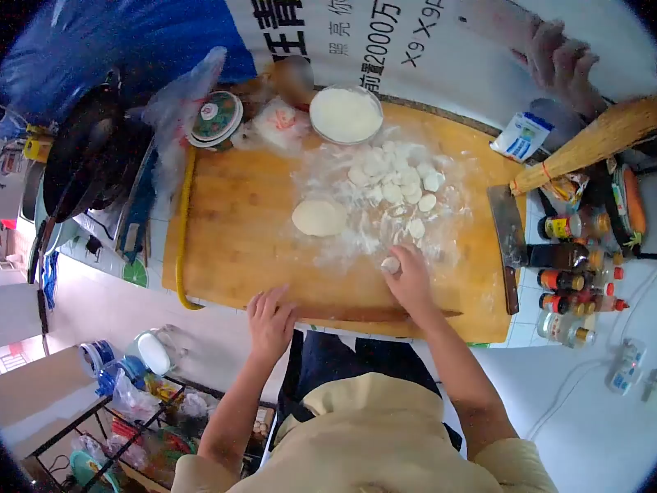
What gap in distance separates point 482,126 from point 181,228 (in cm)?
76.4

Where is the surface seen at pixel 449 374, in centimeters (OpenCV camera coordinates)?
(20.1, 21.3, 34.6)

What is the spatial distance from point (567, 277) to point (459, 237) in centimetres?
35.8

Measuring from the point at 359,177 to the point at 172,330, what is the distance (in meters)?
1.337

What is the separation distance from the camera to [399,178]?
0.476 metres

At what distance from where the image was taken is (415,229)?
0.500 meters

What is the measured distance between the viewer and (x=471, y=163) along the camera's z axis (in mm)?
516

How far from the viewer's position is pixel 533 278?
0.528 metres

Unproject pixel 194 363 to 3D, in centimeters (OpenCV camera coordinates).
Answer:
(-78.6, 66.9, 120.3)

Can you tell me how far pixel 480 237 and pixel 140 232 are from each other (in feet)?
2.650

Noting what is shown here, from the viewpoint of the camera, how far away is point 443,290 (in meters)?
0.516

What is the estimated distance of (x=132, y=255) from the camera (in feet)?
1.611

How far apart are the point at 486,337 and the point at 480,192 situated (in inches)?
14.12

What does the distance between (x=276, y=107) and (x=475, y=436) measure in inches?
26.31

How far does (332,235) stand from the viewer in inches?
19.57

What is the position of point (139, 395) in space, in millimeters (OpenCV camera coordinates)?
(-987, 753, 854)

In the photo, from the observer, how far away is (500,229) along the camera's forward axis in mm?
498

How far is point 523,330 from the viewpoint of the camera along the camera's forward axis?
1.715 ft
